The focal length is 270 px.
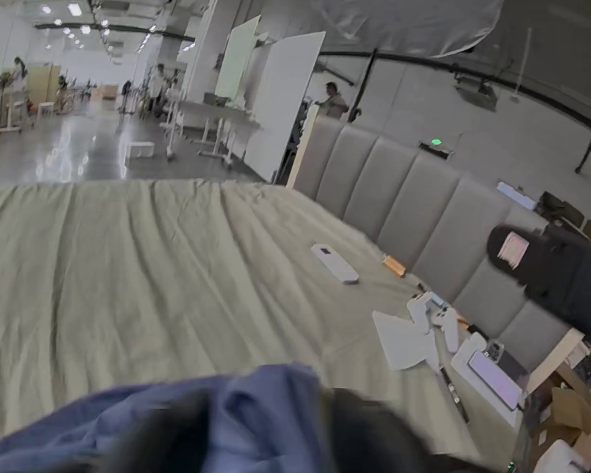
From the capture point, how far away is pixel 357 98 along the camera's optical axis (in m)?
1.376

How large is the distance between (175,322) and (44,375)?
0.635 feet

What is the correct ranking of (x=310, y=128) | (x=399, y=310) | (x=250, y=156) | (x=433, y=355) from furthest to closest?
(x=250, y=156)
(x=310, y=128)
(x=399, y=310)
(x=433, y=355)

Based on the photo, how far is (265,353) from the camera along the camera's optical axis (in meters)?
0.348

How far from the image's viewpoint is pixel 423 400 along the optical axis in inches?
13.81

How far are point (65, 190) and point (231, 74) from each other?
374.2cm

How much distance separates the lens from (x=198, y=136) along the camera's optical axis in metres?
4.724

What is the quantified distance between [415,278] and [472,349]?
0.283 meters

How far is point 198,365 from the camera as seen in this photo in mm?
292

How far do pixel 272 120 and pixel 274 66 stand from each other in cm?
80.4

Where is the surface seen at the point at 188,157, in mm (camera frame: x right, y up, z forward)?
(-1330, 1030, 3195)

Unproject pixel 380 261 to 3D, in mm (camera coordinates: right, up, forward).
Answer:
(254, -70, 781)

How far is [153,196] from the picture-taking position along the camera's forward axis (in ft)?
2.229

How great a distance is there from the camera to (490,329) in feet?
1.903

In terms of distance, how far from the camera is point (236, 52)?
3472 millimetres

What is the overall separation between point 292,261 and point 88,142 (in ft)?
12.562

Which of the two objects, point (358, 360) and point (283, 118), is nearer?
point (358, 360)

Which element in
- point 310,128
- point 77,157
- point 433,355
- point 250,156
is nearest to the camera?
point 433,355

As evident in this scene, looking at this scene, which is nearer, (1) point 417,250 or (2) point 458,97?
(1) point 417,250

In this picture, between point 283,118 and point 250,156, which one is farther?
point 250,156

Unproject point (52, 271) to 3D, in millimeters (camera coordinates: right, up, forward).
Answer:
(-388, -42, 314)

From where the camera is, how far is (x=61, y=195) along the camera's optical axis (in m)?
0.532

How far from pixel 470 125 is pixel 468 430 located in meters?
7.355
